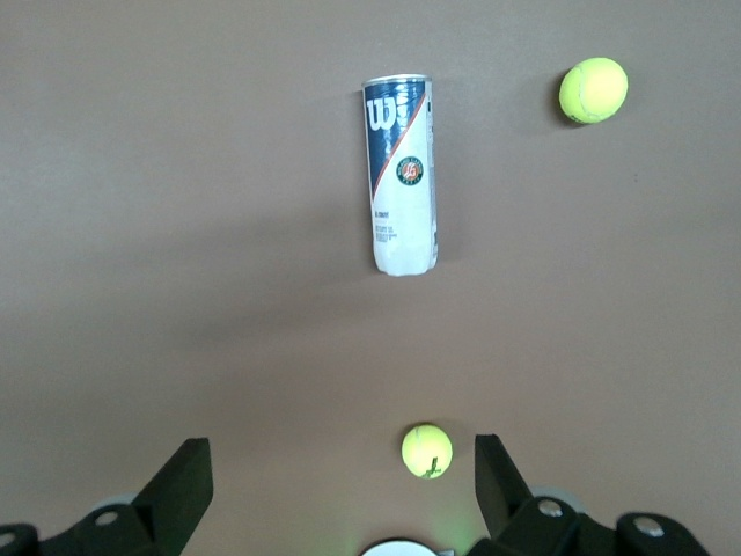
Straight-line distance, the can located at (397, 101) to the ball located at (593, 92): 209 millimeters.
